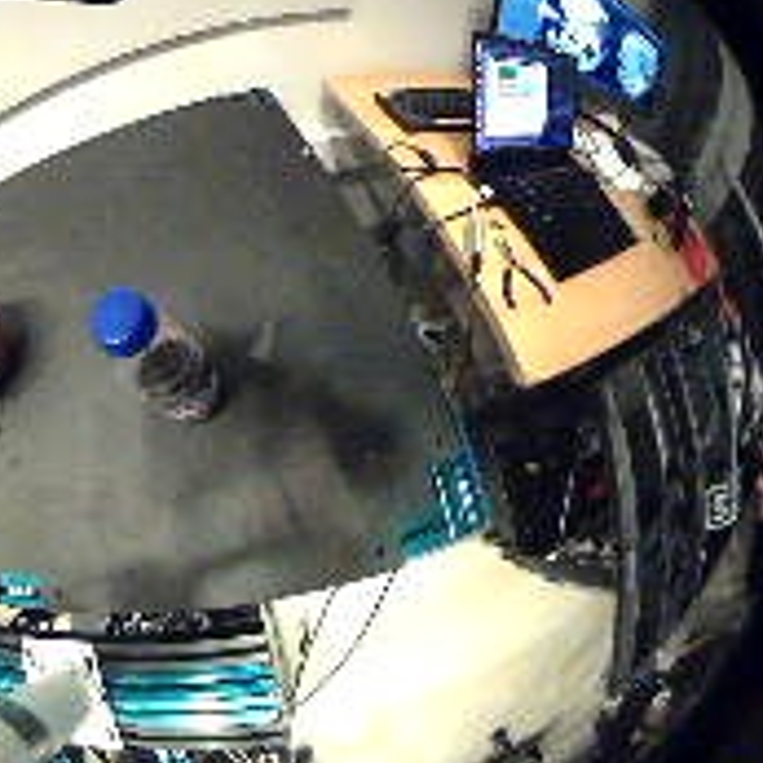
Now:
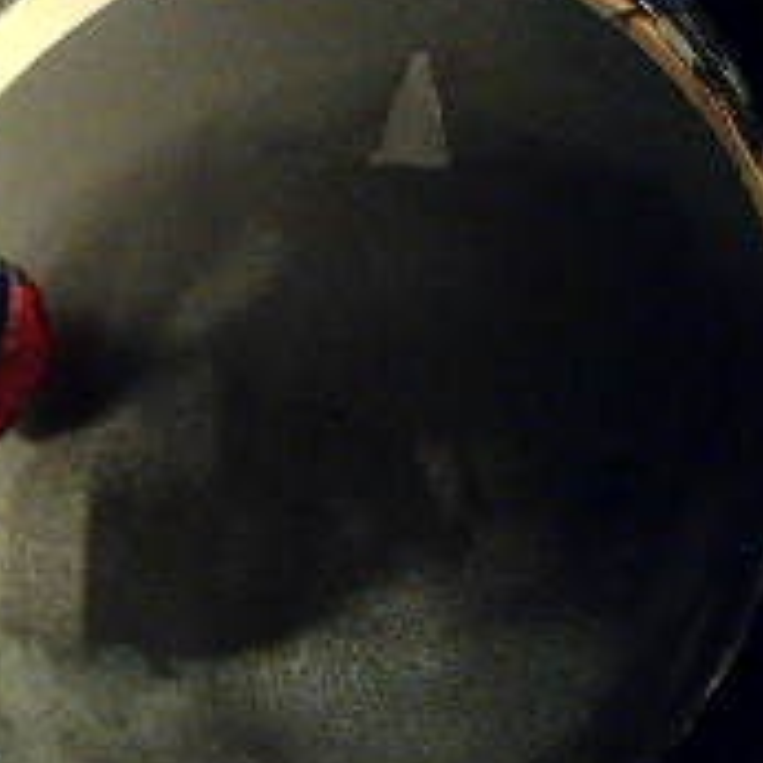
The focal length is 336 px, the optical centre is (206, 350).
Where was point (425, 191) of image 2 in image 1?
[262, 365]
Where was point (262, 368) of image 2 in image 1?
[224, 404]
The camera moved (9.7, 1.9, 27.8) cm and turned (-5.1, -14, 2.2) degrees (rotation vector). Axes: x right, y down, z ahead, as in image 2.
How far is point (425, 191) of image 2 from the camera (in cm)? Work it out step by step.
Match in image 1: (262, 365)
Lens distortion: too large to triangulate
Depth by eye ≈ 7.0 cm
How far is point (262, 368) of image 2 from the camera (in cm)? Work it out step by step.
Match in image 1: (224, 404)
Lens distortion: small
Without the rotation = (224, 404) rotated by (5.1, 14, -2.2) degrees = (310, 373)
Parallax in x = 310 - 262 = 48 px
Pixels from centre = 310 - 206 = 104 px
Depth = (focal length · move right - pixels from centre · move ahead) / parallax = (336 · 9.7 - 104 · 27.8) / 48 = (3259.2 - 2891.2) / 48 = 368 / 48 = 7.7 cm
